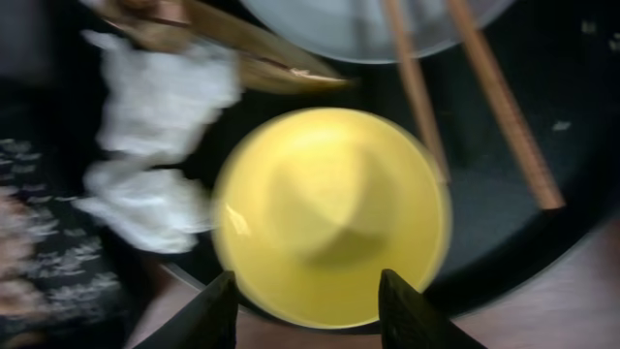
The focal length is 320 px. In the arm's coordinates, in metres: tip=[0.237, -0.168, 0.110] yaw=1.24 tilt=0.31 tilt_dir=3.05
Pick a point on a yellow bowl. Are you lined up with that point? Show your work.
Yellow bowl: at (334, 203)
Going straight down, the gripper lands at: (321, 199)
Offset right in the image ≈ 0.008 m
Offset up in the image ≈ -0.002 m
Image right, in the arm's axes = (cos(yaw), sin(yaw)) = (cos(1.24), sin(1.24)) = (0.325, 0.946)
Image up, in the arm's axes = (-sin(yaw), cos(yaw)) = (-0.946, 0.325)
Move = offset right × image right + offset up × image up = 0.008 × (0.325, 0.946) + (-0.002) × (-0.946, 0.325) = (0.004, 0.007) m
Target = tip + move = (0.237, -0.168) + (0.004, 0.007) = (0.241, -0.161) m
Length of the move = √(0.004² + 0.007²) = 0.008 m
Lined up (within 0.02 m)? 0.008 < 0.02, so yes
